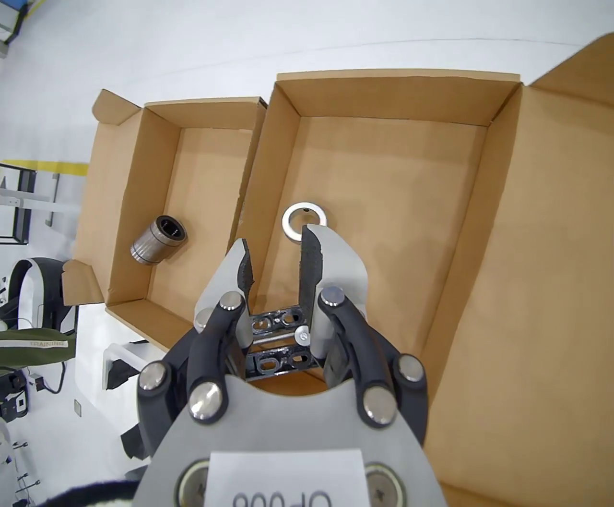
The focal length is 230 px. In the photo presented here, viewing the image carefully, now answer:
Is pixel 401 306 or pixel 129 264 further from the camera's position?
pixel 129 264

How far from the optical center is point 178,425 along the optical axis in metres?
0.052

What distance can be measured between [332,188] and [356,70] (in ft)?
0.372

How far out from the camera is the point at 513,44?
20.3 cm

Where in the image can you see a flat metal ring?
[304, 221]

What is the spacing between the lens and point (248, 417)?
54 millimetres

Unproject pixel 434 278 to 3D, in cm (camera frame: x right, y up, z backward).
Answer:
(13.3, -3.3, -22.0)

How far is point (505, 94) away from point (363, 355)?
225mm

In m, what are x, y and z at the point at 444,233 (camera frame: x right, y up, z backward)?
(0.141, 0.011, -0.217)

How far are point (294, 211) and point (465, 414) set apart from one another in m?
0.229

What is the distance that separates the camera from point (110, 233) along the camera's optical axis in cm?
36.7

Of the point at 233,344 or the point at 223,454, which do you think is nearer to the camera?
the point at 223,454

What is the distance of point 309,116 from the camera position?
0.275 metres

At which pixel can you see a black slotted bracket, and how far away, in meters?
[282, 363], 0.217 meters

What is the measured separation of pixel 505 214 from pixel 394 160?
119 mm

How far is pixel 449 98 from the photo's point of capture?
0.183 meters

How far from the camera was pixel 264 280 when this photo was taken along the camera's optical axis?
0.301m

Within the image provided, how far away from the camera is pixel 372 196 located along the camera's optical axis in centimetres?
24.5

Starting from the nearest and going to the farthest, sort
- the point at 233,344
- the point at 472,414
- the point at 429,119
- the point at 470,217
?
the point at 233,344, the point at 472,414, the point at 470,217, the point at 429,119

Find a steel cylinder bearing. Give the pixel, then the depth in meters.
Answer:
(159, 239), 0.322 meters
